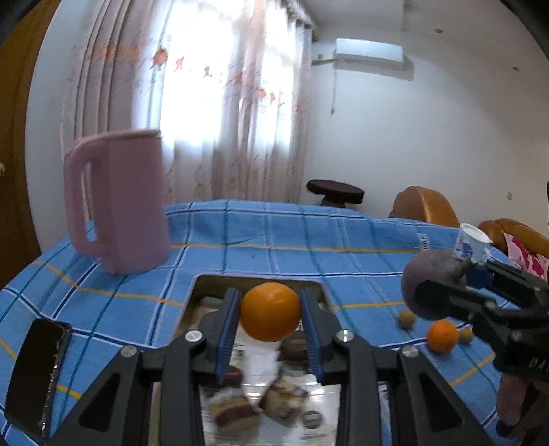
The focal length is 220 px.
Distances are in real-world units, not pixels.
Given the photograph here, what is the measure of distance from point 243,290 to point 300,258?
0.159 m

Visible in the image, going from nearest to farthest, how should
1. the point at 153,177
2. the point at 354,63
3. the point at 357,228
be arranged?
1. the point at 153,177
2. the point at 357,228
3. the point at 354,63

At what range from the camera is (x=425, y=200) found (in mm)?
1273

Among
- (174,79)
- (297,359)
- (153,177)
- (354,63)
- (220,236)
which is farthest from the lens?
(354,63)

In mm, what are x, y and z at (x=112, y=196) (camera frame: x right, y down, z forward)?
(-222, -41, 243)

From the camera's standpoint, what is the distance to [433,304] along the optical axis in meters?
0.099

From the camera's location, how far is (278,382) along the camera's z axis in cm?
13.6

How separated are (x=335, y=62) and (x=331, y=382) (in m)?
2.987

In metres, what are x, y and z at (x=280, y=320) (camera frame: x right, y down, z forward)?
(0.003, 0.049, 0.104)

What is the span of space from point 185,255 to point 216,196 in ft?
3.668

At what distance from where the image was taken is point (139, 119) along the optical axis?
2.517 ft

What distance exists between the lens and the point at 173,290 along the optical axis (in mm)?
265

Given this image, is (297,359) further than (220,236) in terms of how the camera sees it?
No

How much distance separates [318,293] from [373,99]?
2.642 meters

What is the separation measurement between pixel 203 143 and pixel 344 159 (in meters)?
1.790

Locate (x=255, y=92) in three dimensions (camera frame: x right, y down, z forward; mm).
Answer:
(-134, -980, 1445)

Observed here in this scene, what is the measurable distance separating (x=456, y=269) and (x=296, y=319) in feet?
0.342

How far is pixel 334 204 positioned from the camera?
7.071ft

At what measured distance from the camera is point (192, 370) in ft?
0.192

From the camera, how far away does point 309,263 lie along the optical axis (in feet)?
1.226

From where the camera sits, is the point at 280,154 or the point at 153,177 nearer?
the point at 153,177

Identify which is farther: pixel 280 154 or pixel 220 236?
pixel 280 154

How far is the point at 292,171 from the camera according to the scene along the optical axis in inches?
93.82
